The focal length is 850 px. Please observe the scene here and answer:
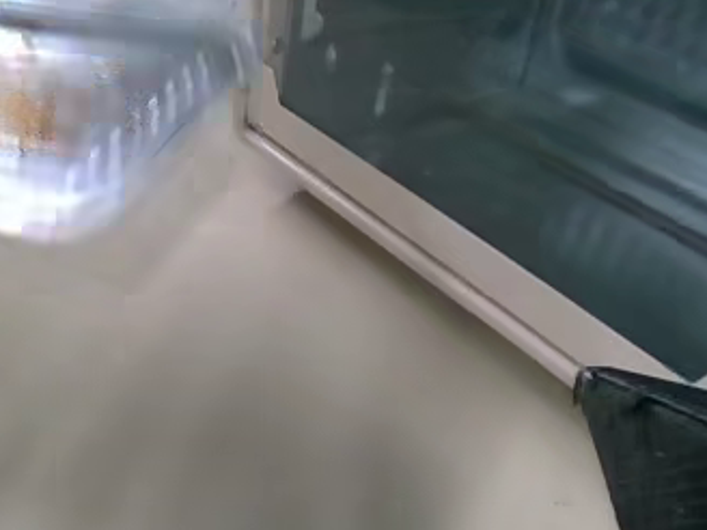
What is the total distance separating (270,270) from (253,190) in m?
0.07

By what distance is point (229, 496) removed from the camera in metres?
0.25

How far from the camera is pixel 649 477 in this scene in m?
0.09

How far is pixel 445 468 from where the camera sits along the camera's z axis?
26.6 cm

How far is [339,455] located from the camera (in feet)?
0.87

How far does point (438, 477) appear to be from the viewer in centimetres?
26.2

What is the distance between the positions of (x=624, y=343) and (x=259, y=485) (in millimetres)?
124

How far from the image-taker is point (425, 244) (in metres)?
0.33

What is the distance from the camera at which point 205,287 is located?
343mm

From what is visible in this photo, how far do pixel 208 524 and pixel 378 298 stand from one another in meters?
0.13

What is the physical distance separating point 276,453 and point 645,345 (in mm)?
120

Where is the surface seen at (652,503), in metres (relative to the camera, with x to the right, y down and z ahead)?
(0.030, 0.024, 0.088)

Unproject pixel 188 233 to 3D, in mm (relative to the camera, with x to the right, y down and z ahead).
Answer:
(-75, -14, 381)

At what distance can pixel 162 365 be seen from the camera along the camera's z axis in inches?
11.67

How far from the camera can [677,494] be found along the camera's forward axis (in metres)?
0.08

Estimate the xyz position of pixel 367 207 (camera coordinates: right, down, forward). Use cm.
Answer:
(0.5, -2.3, 34.9)

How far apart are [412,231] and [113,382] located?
0.13m
